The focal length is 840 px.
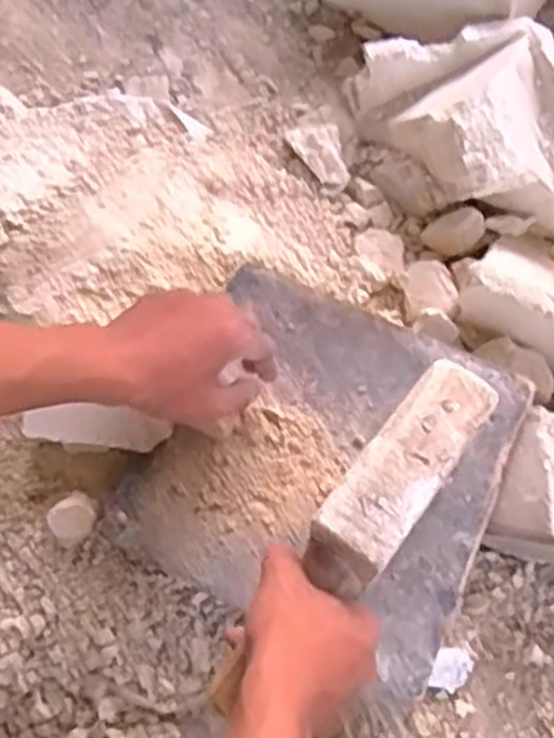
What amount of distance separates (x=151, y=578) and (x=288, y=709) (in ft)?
0.702

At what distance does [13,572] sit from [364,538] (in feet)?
0.891

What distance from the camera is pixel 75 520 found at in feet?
1.944

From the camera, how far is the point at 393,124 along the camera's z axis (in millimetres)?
761

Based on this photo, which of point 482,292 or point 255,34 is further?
point 255,34

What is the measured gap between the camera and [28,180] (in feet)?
2.165

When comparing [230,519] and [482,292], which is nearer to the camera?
[230,519]

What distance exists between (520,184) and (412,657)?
1.285ft

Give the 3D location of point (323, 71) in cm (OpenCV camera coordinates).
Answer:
(4.5, -29.4, 83.8)

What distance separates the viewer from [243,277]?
0.661 meters

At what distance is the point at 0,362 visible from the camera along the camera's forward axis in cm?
40.3

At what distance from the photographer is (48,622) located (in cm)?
59.6

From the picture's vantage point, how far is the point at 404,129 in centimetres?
74.8

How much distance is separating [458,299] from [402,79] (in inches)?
8.42

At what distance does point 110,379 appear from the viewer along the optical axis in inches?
18.41

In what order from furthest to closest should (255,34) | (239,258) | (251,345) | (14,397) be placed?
(255,34) > (239,258) > (251,345) > (14,397)

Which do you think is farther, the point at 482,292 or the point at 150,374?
the point at 482,292

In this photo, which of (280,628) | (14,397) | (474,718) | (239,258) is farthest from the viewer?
(239,258)

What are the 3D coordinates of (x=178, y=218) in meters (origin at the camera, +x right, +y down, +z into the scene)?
(-0.080, -0.122, 0.676)

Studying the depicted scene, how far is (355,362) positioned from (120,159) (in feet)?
0.909

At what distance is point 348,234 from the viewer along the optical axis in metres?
0.743

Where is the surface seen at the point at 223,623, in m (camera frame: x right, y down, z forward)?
(-0.040, 0.187, 0.619)

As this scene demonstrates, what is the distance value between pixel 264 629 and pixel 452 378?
0.190 m
